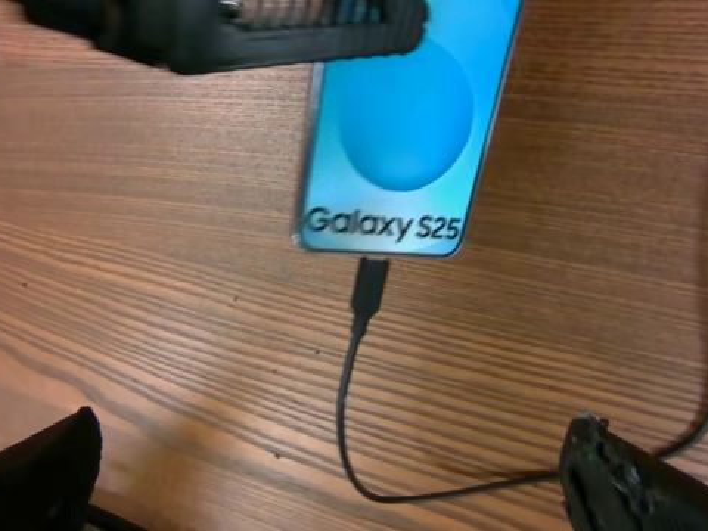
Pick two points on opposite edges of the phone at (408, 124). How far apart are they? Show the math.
Physical span ~ 6.5 cm
Endpoints: (310, 111), (490, 135)
Span in the image = sqrt((490 - 310)**2 + (135 - 111)**2) = 182 px
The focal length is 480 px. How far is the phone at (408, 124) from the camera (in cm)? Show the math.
Distance = focal length * physical span / span in the image = 480 * 6.5 / 182 = 17.1 cm
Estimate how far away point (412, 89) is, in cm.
15.7
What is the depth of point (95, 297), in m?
0.359
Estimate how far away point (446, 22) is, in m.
0.152
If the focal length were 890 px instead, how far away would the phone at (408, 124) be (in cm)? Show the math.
Distance = focal length * physical span / span in the image = 890 * 6.5 / 182 = 31.8 cm
